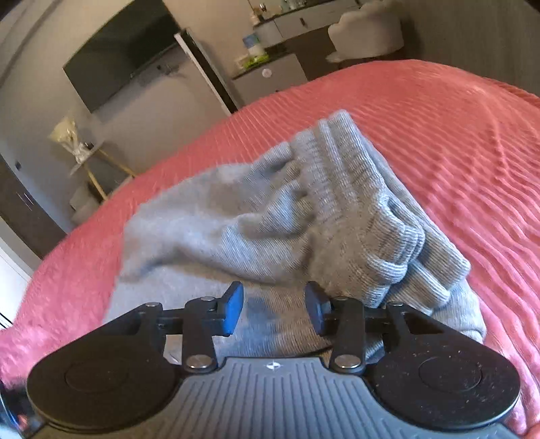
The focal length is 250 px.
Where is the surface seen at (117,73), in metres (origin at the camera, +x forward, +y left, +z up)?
(1.332, 1.169, 1.188)

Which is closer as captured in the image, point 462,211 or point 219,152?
point 462,211

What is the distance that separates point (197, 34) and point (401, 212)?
185.9cm

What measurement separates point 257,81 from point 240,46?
1.396 ft

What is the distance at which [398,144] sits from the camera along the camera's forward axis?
248 mm

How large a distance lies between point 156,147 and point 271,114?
172.7cm

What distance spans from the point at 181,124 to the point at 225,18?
0.888 metres

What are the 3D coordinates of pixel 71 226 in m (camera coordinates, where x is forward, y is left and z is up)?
(2.096, 2.209, 0.060)

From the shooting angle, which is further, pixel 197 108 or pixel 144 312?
pixel 197 108

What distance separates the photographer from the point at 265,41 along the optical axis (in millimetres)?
1198

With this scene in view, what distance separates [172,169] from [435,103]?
51.9cm

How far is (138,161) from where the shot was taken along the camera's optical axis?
1.870m

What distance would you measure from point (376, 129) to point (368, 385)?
308 millimetres

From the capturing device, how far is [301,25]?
1.045 meters

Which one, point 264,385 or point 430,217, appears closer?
point 264,385

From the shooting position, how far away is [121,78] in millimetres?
1368

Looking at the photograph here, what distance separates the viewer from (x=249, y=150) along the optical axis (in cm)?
39.2

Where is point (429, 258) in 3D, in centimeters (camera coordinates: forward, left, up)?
(10.8, -7.8, -1.3)

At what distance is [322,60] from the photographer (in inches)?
47.29

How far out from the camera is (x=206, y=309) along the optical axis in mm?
89

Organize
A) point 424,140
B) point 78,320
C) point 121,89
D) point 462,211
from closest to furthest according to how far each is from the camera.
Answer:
1. point 462,211
2. point 424,140
3. point 78,320
4. point 121,89

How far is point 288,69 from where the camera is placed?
1211mm

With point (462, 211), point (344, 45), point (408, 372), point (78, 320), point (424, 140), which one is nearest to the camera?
point (408, 372)
